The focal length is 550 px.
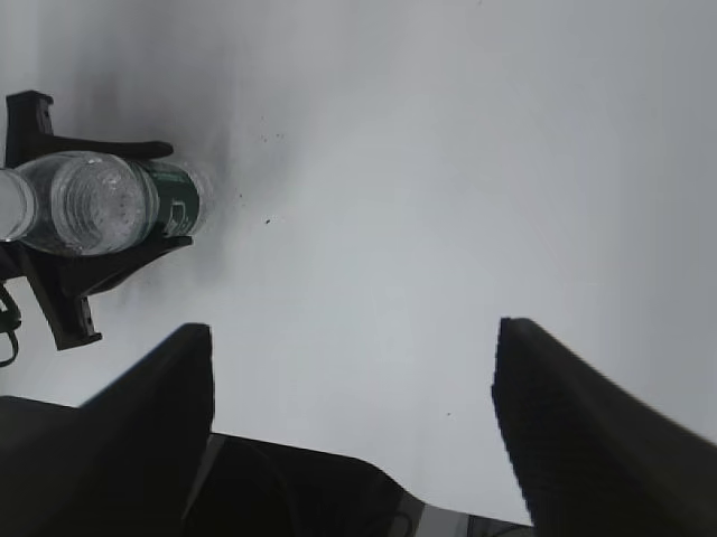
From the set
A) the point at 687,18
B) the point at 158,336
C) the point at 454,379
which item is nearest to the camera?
the point at 687,18

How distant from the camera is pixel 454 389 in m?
0.364

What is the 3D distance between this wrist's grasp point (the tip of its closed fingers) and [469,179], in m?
0.244

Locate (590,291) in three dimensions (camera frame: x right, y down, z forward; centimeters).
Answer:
(13.9, 2.6, 33.4)

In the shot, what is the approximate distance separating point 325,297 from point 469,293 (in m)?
0.098

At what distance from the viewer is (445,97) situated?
0.343 m

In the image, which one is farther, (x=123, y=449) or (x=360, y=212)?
(x=360, y=212)

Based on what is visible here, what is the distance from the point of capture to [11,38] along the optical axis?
1.375ft

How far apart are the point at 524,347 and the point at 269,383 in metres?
0.320

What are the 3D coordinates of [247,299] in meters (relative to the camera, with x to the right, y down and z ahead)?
(-0.082, 0.037, 0.394)

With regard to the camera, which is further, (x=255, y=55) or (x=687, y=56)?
(x=255, y=55)

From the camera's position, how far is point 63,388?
445 mm

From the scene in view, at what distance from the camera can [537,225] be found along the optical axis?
33.7cm

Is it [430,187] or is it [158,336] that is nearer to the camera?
[430,187]

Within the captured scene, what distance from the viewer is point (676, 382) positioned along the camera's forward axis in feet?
1.077

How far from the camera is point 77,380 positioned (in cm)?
44.0

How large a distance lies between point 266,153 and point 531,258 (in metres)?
0.189

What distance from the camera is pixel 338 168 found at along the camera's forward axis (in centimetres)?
36.5

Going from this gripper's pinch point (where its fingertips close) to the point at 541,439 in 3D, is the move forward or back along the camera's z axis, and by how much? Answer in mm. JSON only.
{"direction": "back", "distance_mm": 24}

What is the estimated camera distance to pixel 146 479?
88 mm

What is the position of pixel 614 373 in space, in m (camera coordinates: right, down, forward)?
(0.154, 0.076, 0.337)

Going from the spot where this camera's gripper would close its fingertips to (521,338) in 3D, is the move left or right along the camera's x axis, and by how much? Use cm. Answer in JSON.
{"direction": "right", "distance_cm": 3.2}

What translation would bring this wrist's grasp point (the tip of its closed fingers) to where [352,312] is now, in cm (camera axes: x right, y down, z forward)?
(-0.5, 1.9, 25.4)

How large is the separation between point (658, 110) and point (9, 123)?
37.8 cm

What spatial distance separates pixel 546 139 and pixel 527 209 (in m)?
0.043

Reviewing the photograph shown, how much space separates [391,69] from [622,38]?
5.26 inches

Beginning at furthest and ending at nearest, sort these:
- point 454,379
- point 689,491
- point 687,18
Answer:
1. point 454,379
2. point 687,18
3. point 689,491
